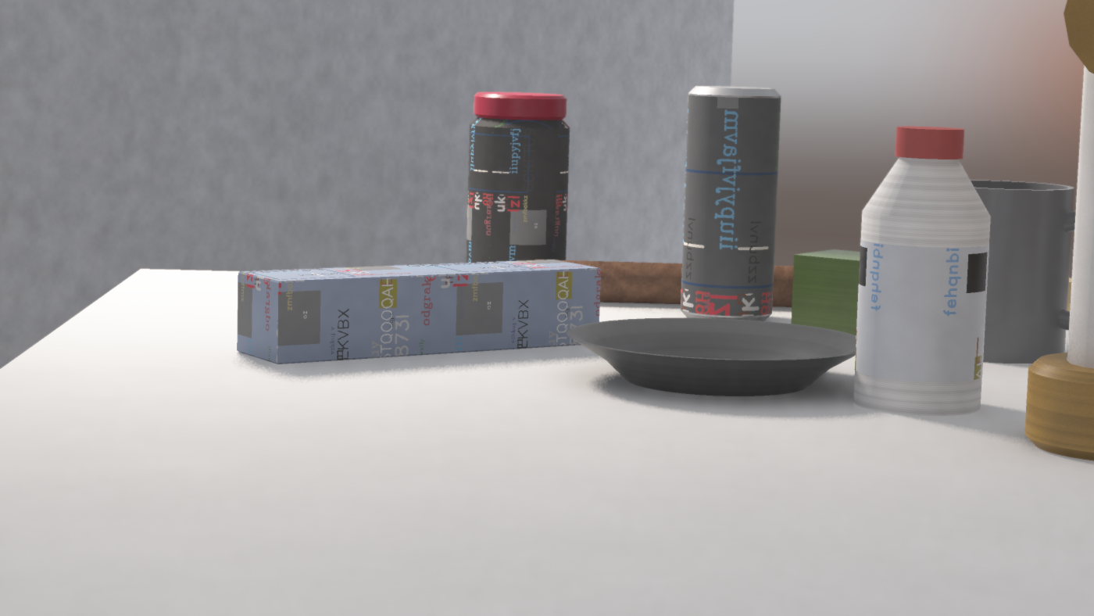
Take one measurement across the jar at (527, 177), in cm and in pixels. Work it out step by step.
Actual size ≈ 6.2 cm
Edge pixels: (468, 176), (567, 179)
Apparent size = √((567 − 468)² + (179 − 176)²) = 99 px
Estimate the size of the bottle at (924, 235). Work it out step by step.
Actual size ≈ 12.6 cm
Edge pixels: (916, 414), (930, 127)
Apparent size = √((930 − 916)² + (414 − 127)²) = 287 px
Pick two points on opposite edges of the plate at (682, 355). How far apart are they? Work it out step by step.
Actual size ≈ 11.4 cm
Edge pixels: (591, 351), (840, 363)
Apparent size = √((840 − 591)² + (363 − 351)²) = 249 px
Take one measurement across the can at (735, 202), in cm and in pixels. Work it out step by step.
Actual size ≈ 5.2 cm
Edge pixels: (684, 201), (776, 204)
Apparent size = √((776 − 684)² + (204 − 201)²) = 92 px
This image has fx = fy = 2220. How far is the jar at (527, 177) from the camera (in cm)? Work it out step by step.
Distance = focal length × actual size ÷ apparent size = 2220 × 6.2 ÷ 99 = 139.0 cm
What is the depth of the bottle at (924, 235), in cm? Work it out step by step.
Distance = focal length × actual size ÷ apparent size = 2220 × 12.6 ÷ 287 = 97.5 cm
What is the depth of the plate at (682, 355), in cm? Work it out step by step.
Distance = focal length × actual size ÷ apparent size = 2220 × 11.4 ÷ 249 = 101.6 cm
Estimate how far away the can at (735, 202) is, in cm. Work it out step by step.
Distance = focal length × actual size ÷ apparent size = 2220 × 5.2 ÷ 92 = 125.5 cm
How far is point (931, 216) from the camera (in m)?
0.97
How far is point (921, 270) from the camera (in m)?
0.97
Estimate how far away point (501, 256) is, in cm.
137.3
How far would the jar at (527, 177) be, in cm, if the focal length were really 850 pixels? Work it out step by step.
Distance = focal length × actual size ÷ apparent size = 850 × 6.2 ÷ 99 = 53.2 cm
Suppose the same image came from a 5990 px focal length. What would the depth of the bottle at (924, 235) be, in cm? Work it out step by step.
Distance = focal length × actual size ÷ apparent size = 5990 × 12.6 ÷ 287 = 263.0 cm
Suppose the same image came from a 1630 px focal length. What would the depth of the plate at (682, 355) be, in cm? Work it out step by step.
Distance = focal length × actual size ÷ apparent size = 1630 × 11.4 ÷ 249 = 74.6 cm
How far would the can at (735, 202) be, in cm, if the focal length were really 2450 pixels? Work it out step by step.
Distance = focal length × actual size ÷ apparent size = 2450 × 5.2 ÷ 92 = 138.5 cm
